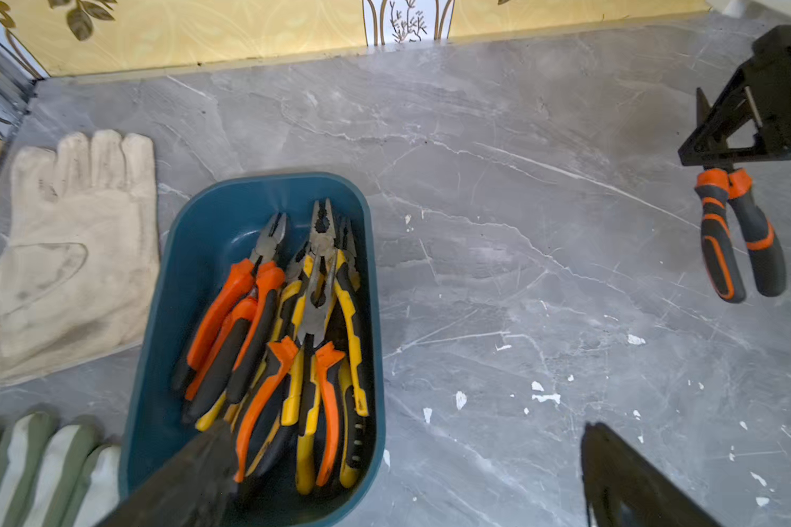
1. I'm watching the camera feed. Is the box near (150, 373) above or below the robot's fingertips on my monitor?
above
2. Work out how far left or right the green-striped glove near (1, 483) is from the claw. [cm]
30 centimetres to the left
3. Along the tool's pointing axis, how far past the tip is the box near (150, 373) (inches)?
roughly 5 inches
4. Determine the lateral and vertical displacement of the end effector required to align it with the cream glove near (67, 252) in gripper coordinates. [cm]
32 centimetres to the left / 7 centimetres down
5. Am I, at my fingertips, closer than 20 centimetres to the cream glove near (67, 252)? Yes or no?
no
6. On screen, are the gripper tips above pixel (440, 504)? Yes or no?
yes
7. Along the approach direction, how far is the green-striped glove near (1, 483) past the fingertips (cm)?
roughly 9 centimetres
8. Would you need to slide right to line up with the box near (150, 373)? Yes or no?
no
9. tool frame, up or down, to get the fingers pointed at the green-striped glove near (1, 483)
down
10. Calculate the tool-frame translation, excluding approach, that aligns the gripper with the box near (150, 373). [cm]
18 centimetres to the left / 10 centimetres down
